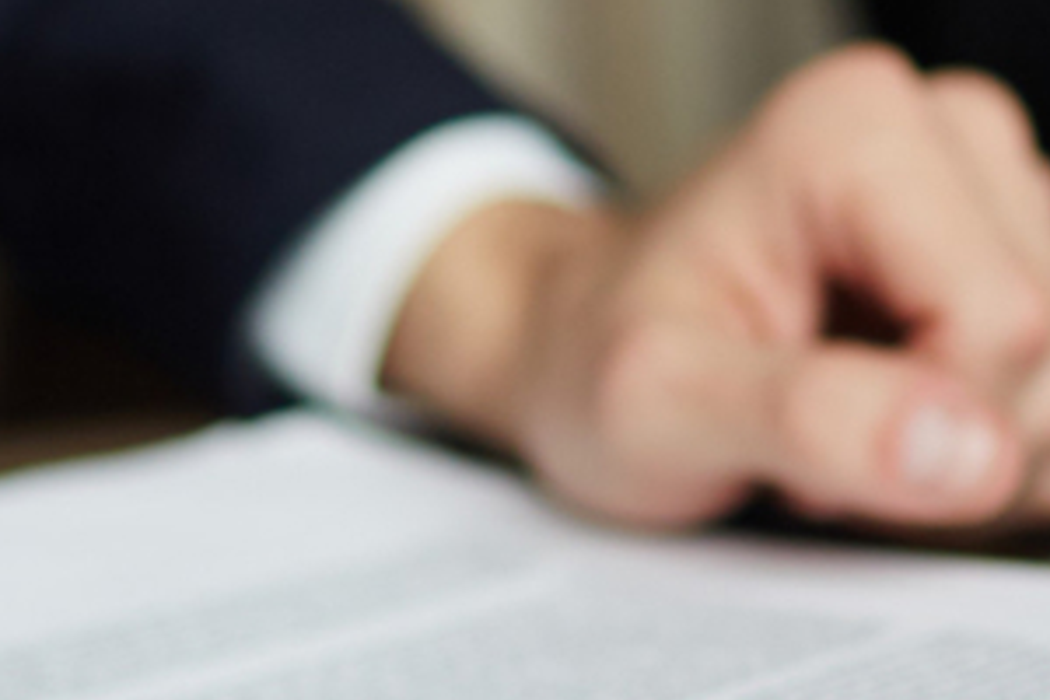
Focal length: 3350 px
How far from the camera would you say the white shirt cuff at (393, 250) is, in mm? Return JSON.
=> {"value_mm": 597}
